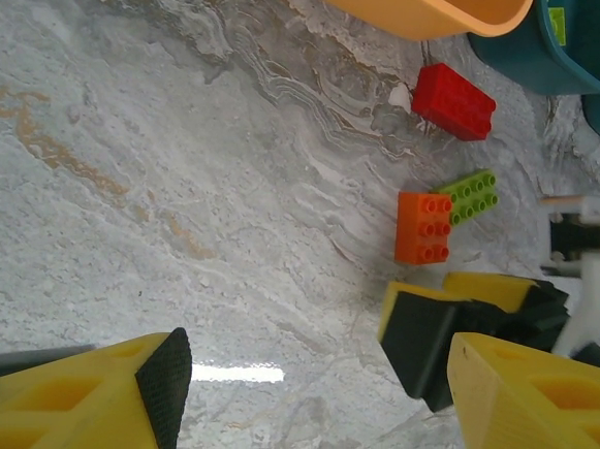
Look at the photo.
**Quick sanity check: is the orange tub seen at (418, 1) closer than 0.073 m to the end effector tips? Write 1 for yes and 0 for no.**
0

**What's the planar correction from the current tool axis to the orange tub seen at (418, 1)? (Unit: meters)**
right: 0.049 m, then up: 0.076 m

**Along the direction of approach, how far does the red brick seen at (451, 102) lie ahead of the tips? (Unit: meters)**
0.208 m

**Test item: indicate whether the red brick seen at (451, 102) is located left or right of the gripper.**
right

